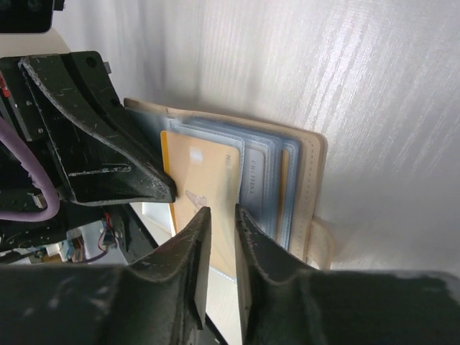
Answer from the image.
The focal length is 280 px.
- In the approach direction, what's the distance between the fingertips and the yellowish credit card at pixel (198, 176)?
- Approximately 2.1 centimetres.
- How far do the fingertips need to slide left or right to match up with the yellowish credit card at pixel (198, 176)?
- About 1.4 centimetres left, I think.
